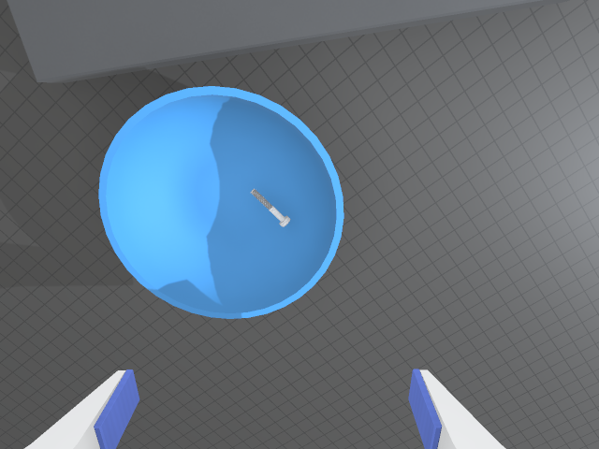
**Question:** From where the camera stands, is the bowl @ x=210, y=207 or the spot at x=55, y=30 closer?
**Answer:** the spot at x=55, y=30

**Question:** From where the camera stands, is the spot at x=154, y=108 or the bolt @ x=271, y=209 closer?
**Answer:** the spot at x=154, y=108

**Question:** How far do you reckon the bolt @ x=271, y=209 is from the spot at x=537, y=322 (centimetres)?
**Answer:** 16.5 centimeters

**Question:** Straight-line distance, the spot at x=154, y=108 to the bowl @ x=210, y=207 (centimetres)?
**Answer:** 5.8 centimeters

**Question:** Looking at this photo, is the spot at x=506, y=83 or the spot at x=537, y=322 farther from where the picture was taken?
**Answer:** the spot at x=537, y=322

